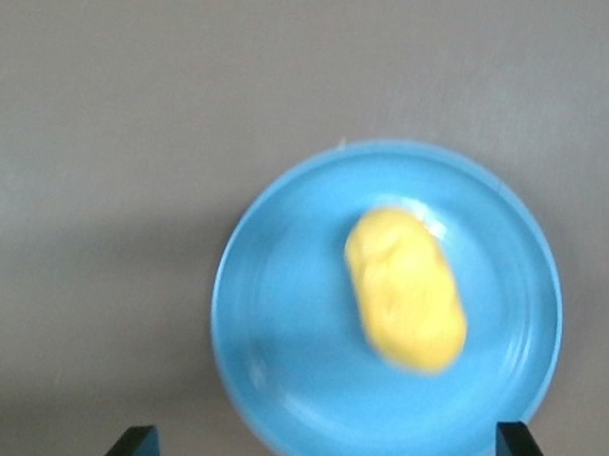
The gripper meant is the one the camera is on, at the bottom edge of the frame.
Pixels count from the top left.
1. What distance lies between the potato and the tips of the gripper? Answer in cm. Digits only.
14
